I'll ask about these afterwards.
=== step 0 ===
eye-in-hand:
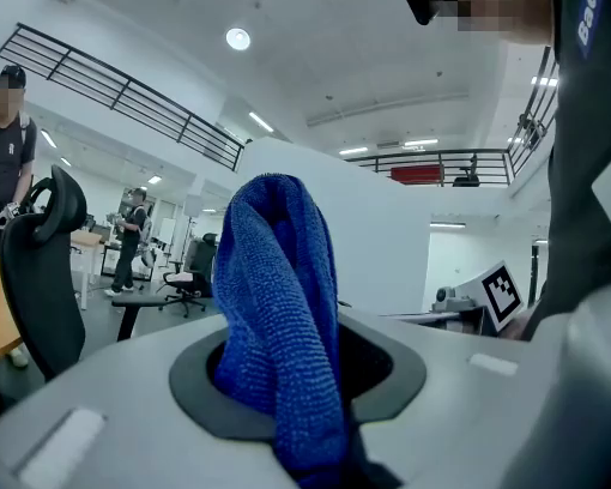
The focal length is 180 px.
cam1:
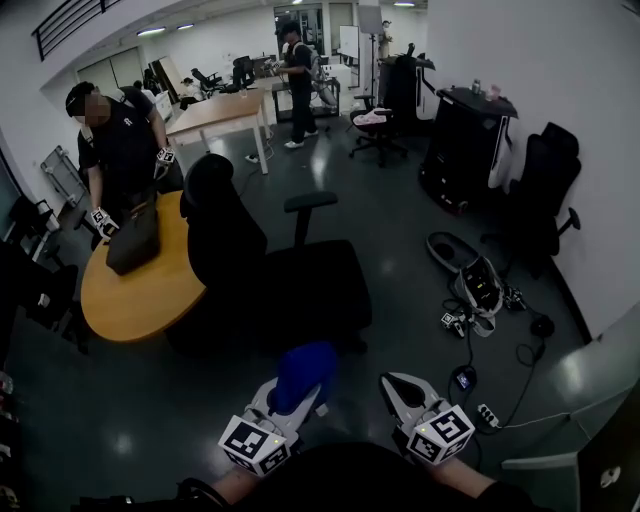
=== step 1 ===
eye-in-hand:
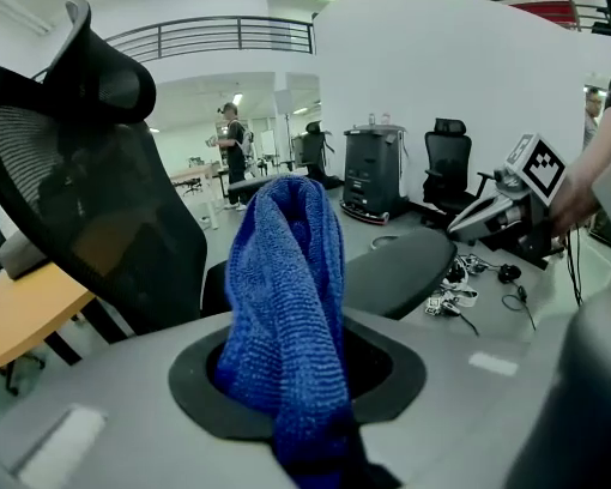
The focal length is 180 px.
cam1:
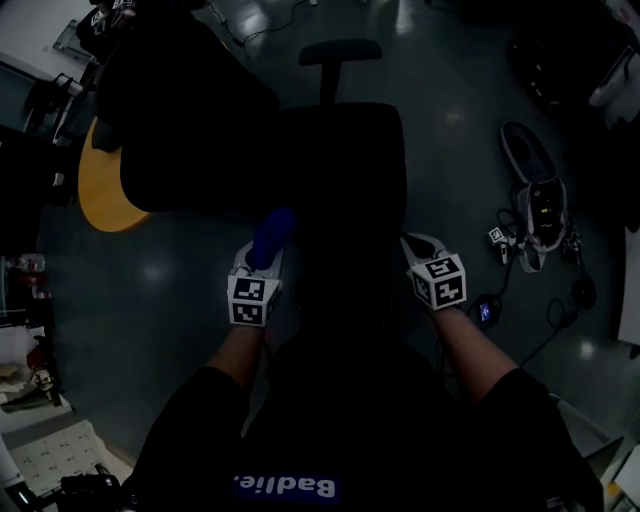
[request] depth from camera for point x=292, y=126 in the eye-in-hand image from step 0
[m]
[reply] 5.70
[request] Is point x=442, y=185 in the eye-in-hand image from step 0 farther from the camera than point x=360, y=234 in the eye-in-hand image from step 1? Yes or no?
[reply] Yes.
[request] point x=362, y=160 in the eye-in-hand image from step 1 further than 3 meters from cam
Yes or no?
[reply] No.
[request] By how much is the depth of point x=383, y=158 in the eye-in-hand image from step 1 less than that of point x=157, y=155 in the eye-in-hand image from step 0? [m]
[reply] 0.94
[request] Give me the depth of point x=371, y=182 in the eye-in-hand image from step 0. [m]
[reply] 2.28
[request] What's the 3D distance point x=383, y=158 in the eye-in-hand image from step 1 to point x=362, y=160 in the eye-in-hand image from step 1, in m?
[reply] 0.23
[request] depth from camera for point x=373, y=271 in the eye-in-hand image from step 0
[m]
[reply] 2.16
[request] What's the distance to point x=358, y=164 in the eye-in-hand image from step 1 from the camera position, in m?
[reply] 1.84
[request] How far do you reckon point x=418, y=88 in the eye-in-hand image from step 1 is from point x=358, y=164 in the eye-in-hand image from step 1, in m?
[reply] 1.23
